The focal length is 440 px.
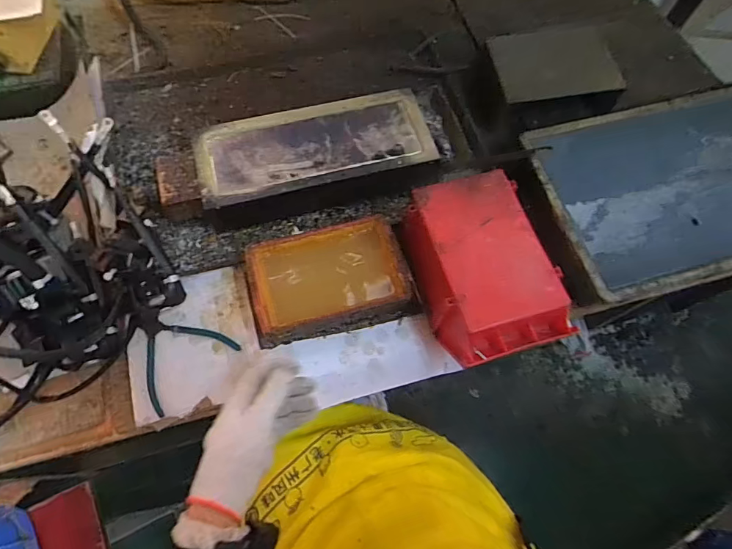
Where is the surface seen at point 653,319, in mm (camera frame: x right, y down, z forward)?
(1087, 171, 1657)

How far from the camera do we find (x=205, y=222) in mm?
689

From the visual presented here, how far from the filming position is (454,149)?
0.681 m

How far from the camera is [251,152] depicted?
64.2cm

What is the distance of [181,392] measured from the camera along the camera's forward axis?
0.586 meters

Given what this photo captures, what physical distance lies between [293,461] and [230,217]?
372mm

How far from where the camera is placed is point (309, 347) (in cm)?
62.3

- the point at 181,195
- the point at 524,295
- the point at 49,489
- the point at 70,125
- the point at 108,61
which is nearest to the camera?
the point at 524,295

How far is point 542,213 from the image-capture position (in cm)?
70.1

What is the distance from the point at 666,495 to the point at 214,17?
6.272 feet

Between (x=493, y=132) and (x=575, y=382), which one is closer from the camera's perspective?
(x=493, y=132)

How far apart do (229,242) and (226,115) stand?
0.261 m

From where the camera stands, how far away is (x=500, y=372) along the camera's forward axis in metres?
1.534

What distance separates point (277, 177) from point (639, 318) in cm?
157.0

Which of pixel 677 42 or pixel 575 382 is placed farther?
pixel 575 382

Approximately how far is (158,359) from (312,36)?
676 mm

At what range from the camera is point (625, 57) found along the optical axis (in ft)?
3.417

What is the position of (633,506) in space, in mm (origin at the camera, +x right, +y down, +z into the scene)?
(902, 785, 1482)

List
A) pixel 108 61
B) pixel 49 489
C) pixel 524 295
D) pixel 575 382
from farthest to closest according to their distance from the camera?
pixel 575 382, pixel 49 489, pixel 108 61, pixel 524 295

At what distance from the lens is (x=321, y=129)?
2.174 feet

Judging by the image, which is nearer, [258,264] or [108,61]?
[258,264]

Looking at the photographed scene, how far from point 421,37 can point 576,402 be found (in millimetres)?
1320

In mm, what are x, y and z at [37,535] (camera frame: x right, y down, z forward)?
(-435, 345, 581)
